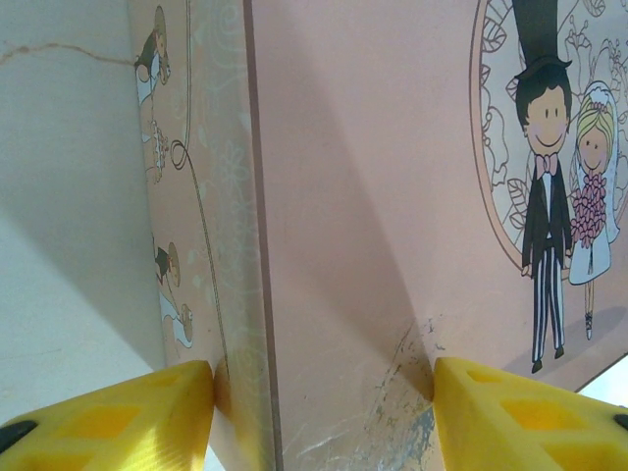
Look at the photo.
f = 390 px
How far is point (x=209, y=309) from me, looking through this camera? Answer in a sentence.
In camera coordinates, point (x=209, y=309) has a depth of 0.090 meters.
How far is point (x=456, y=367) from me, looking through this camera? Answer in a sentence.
In camera coordinates, point (x=456, y=367) has a depth of 0.082 meters.
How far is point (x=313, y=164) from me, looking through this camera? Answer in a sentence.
In camera coordinates, point (x=313, y=164) has a depth of 0.068 meters.
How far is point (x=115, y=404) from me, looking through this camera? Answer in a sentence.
In camera coordinates, point (x=115, y=404) has a depth of 0.070 meters.
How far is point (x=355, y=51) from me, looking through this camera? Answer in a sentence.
In camera coordinates, point (x=355, y=51) has a depth of 0.072 meters.
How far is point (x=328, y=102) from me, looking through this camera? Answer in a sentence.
In camera coordinates, point (x=328, y=102) has a depth of 0.069 meters.
